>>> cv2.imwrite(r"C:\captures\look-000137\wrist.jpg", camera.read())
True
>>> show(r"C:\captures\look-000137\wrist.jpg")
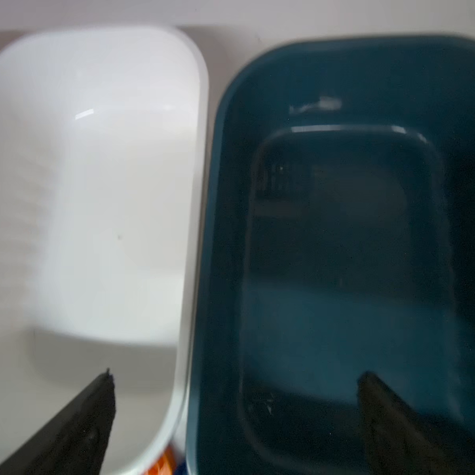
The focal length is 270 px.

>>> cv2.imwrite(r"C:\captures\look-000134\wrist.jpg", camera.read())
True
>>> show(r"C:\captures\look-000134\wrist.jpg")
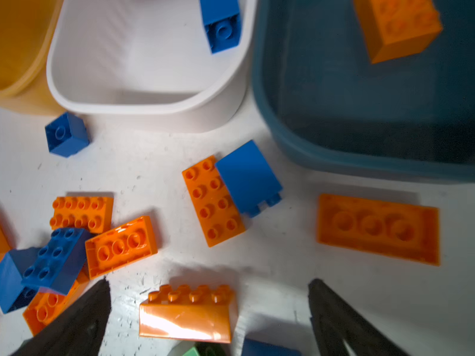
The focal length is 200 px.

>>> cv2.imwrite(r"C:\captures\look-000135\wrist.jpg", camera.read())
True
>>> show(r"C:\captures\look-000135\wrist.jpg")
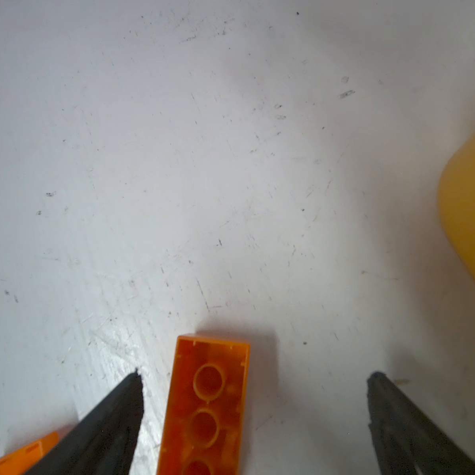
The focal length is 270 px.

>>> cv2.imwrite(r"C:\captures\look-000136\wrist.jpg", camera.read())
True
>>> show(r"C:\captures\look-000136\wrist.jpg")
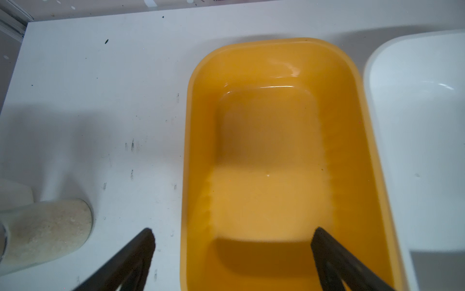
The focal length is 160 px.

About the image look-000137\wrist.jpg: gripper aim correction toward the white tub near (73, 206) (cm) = 13.5 to the left, 0.6 up
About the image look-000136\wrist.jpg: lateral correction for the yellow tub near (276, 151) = right
